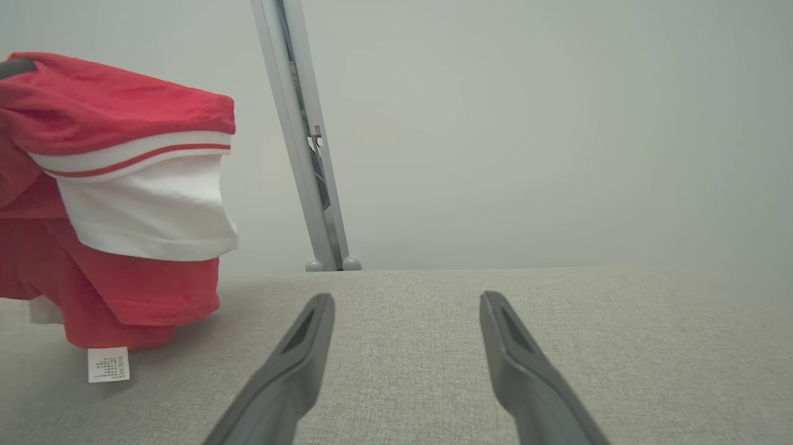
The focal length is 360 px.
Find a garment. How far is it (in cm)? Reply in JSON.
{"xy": [115, 103], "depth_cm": 22.6}
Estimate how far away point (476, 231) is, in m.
0.693
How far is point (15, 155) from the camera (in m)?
0.196
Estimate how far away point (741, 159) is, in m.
0.558
